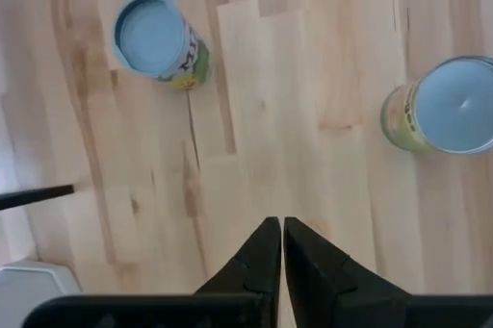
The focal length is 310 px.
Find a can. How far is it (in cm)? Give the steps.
Location: (450, 113)
Endpoints: (451, 60), (451, 152)
Apparent span = 152 − 60 = 92 px
Real span ≈ 6.4 cm
Depth = focal length × real span ÷ apparent span = 310 × 6.4 ÷ 92 = 21.6 cm
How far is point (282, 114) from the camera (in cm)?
32.7
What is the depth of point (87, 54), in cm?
35.0
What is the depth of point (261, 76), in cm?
32.6
